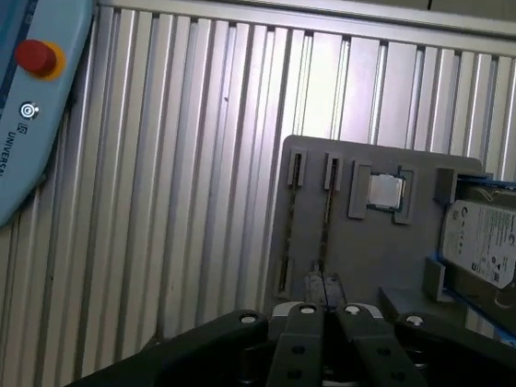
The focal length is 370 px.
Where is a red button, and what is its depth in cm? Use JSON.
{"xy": [35, 57], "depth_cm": 32.1}
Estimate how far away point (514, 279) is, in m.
0.253
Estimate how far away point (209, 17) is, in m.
0.374
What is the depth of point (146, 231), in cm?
37.7
